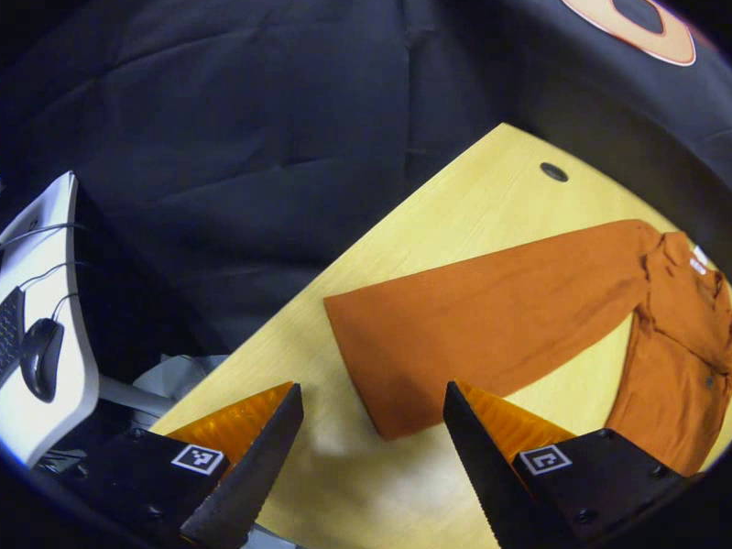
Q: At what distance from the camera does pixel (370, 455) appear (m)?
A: approximately 0.15 m
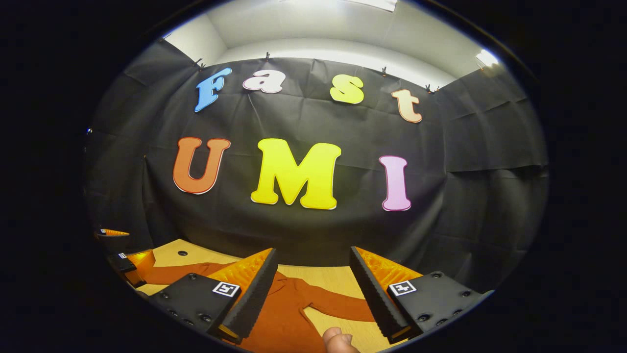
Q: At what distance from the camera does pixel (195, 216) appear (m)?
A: approximately 0.56 m
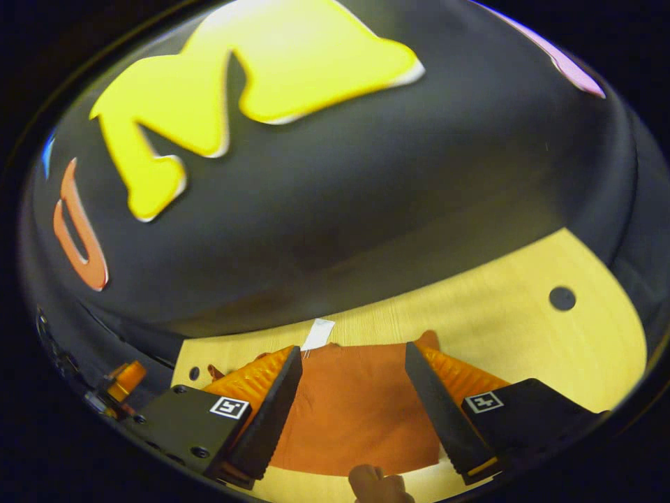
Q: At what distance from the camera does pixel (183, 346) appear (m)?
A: approximately 0.61 m
